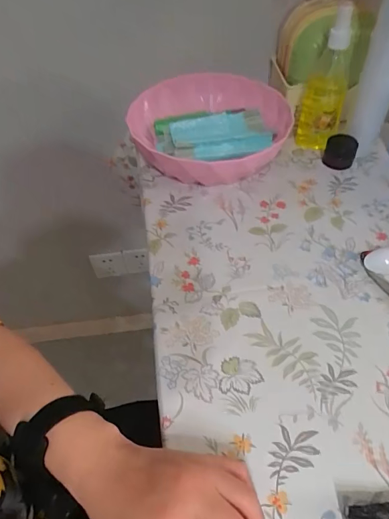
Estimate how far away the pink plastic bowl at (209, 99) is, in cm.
57.4
